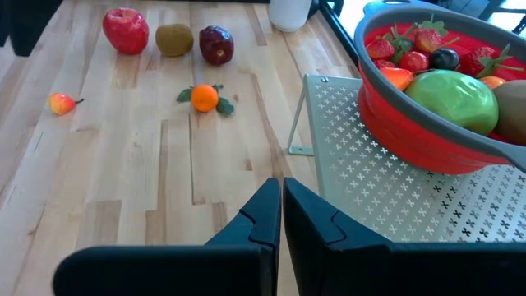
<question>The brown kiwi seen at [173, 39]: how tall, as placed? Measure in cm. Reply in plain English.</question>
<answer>Its top is 5.2 cm up.</answer>
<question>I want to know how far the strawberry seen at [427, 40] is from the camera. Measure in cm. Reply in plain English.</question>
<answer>Depth: 25.5 cm.</answer>
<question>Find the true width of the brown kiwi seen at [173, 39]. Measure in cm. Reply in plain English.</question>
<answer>Roughly 6.8 cm.</answer>
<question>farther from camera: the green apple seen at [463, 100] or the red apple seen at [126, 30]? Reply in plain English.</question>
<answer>Probably the red apple.</answer>
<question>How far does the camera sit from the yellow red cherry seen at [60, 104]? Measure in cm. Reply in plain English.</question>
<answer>40.0 cm or so.</answer>
